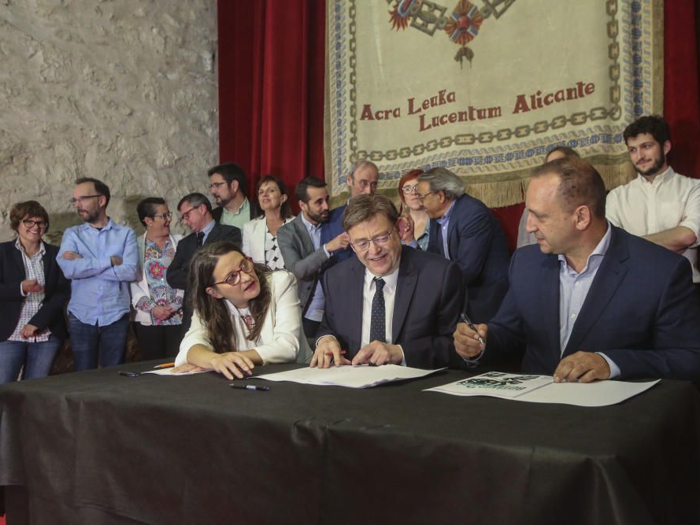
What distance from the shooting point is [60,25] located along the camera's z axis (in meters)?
4.69

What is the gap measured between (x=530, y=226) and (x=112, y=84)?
3976 mm

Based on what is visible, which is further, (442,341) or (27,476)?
(442,341)

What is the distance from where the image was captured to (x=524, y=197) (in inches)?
156

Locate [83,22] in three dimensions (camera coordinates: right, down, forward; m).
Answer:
(-1.90, -1.72, 4.83)

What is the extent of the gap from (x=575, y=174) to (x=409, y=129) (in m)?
2.71

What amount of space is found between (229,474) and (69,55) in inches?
165

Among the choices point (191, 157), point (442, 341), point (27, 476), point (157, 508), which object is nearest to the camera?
point (157, 508)

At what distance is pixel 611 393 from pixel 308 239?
276cm

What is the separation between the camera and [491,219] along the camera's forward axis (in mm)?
3461

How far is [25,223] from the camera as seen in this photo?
3957mm

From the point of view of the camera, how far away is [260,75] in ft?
17.7

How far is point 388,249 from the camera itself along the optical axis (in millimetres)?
2390

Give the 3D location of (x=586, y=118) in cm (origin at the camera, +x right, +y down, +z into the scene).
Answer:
(134, -82, 377)

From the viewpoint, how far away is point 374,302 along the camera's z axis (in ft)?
7.93

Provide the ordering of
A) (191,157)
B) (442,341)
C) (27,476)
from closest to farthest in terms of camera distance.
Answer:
1. (27,476)
2. (442,341)
3. (191,157)

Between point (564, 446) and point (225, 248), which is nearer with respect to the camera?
point (564, 446)

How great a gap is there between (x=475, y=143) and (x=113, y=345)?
257 centimetres

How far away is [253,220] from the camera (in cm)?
440

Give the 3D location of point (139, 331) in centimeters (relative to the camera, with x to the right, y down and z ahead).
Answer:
(-138, 46, 442)

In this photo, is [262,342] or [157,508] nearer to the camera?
[157,508]

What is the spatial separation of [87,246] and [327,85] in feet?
6.84

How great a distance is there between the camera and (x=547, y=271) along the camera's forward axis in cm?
203
